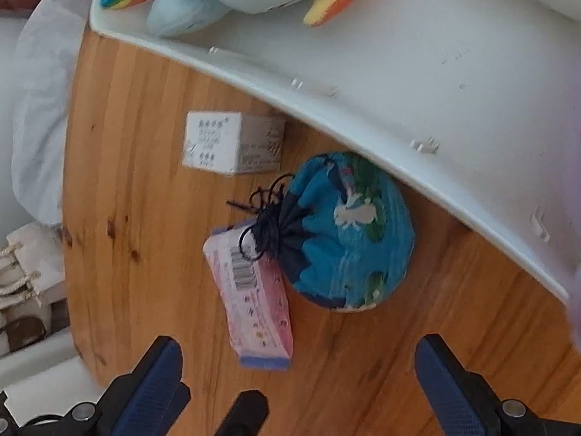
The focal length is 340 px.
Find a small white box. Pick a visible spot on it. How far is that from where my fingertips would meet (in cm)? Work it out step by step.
Where the fingertips would meet: pixel (302, 340), depth ~ 12.9 cm
Small white box: pixel (222, 142), depth ~ 16.2 cm
Forward = object depth - fingertip depth = 16.2 - 12.9 = 3.3 cm
Right of the fingertips ~ -3.9 cm
Down from the fingertips ~ -8.9 cm
Straight-line distance = sqrt(forward**2 + right**2 + down**2) = sqrt(3.3**2 + (-3.9)**2 + (-8.9)**2) = 10.3 cm
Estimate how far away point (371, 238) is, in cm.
13.9
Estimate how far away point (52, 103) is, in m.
0.483
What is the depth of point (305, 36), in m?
0.163
